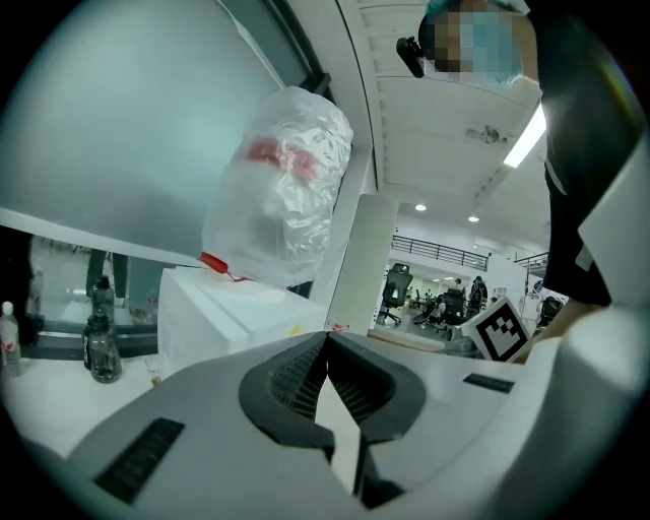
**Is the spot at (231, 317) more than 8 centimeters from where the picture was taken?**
yes

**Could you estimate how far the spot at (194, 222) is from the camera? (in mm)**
608 millimeters

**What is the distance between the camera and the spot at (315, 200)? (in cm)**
28.4 centimeters

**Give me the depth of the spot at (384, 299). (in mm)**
3160 millimeters

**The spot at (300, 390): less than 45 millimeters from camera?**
no

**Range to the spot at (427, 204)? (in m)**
2.780 meters

